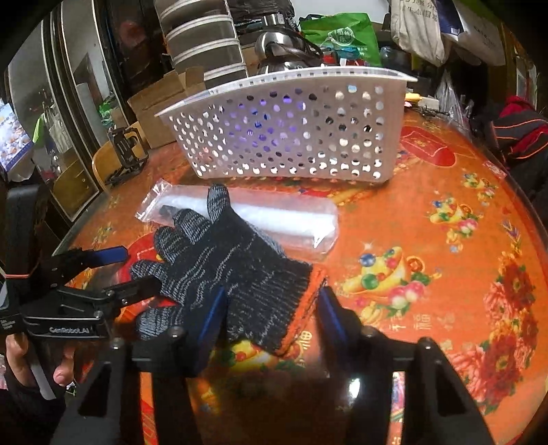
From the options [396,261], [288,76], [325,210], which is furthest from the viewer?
[288,76]

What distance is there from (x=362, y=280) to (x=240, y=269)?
9.2cm

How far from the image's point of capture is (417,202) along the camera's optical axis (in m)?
0.19

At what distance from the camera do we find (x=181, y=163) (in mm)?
391

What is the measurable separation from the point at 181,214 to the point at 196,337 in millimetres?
175

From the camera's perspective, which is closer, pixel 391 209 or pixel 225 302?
pixel 225 302

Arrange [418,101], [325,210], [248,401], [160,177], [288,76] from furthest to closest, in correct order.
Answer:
1. [418,101]
2. [160,177]
3. [288,76]
4. [325,210]
5. [248,401]

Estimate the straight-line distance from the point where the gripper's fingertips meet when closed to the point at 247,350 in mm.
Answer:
46

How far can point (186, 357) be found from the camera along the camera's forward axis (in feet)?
0.22

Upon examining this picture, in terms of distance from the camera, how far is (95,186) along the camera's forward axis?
70.5cm

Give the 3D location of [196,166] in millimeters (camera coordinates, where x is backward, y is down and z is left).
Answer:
(-275, -98, 106)

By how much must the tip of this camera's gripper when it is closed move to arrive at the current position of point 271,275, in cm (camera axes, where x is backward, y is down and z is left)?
(-1.1, -0.9, 0.1)

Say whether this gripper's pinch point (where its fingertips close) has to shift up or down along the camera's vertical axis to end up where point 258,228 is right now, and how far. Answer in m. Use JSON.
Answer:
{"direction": "up", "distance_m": 0.042}

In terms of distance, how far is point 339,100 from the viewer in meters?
0.14

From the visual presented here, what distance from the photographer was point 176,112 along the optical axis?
0.20 metres

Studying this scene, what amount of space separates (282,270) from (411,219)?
5.47 inches

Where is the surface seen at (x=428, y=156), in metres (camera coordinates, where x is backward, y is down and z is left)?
(-0.240, -0.122, -0.243)

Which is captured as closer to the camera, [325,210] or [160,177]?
[325,210]

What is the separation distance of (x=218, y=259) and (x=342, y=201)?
0.14 metres

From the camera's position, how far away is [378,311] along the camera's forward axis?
0.13m

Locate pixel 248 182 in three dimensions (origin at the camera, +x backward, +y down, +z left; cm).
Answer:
(-27.3, -7.1, 3.1)

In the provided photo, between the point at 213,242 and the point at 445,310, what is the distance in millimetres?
200

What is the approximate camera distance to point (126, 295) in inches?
5.01

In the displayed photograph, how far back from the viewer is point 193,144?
23.7 cm

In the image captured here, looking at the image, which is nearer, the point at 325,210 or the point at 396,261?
the point at 396,261

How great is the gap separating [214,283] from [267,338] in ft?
0.20

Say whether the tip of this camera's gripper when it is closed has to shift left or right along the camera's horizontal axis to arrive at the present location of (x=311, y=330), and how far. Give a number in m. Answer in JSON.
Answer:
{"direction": "right", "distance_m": 0.026}
